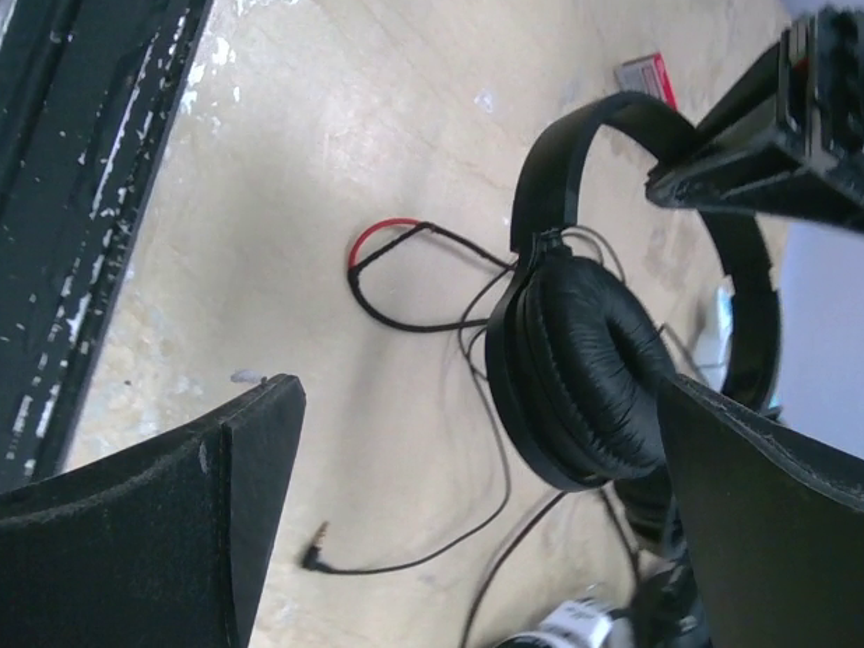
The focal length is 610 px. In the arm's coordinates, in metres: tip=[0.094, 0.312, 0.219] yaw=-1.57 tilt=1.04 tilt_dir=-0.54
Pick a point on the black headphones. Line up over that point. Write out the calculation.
Black headphones: at (579, 360)
Spot straight below the gripper: (201, 331)
Offset right in the picture: about 0.031 m
Offset up in the picture: about 0.004 m
Picture right, in the arm's axes = (cos(yaw), sin(yaw)) = (cos(-1.57), sin(-1.57)) = (0.001, -1.000)
Picture up, in the arm's axes = (-sin(yaw), cos(yaw)) = (1.000, 0.001)
Move = offset right * picture right + offset up * picture up = 0.031 * (0.001, -1.000) + 0.004 * (1.000, 0.001) = (0.004, -0.031) m
Target = tip + move = (0.094, 0.312) + (0.004, -0.031) = (0.098, 0.281) m
Distance to move = sqrt(0.004^2 + (-0.031)^2) = 0.031 m
Already lined up (within 0.02 m)? 0.031 >= 0.02, so no
